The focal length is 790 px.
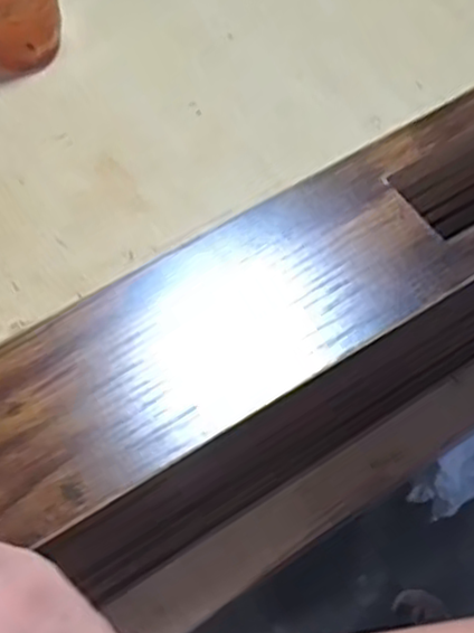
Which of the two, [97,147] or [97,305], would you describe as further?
[97,147]

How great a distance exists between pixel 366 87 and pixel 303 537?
0.354m

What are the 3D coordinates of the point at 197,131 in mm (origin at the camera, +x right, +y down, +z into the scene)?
(-31, -138, 603)

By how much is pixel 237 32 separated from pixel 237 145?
0.116 m

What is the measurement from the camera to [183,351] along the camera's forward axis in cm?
34.5

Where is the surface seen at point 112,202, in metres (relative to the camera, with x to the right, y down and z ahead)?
(-0.090, -0.080, 0.561)

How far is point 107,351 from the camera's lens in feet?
1.111

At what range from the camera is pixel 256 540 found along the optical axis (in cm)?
47.1

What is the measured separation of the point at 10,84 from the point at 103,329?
337 mm

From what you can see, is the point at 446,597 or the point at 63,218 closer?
the point at 63,218

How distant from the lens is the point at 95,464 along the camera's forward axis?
31.3 centimetres

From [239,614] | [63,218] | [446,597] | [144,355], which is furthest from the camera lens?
[446,597]

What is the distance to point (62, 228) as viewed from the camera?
1.806 ft

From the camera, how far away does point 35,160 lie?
1.879ft

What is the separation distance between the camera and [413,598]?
123.1cm

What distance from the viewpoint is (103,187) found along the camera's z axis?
1.863ft

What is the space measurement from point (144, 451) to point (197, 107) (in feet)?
1.186

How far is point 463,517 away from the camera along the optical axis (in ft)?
4.305

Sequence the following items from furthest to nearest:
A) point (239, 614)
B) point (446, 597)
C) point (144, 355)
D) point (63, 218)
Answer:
point (446, 597), point (239, 614), point (63, 218), point (144, 355)

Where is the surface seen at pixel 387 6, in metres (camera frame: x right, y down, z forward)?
(0.121, -0.253, 0.680)

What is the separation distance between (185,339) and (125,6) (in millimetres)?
400

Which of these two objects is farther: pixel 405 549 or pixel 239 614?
pixel 405 549

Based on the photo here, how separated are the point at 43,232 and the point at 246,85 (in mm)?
204
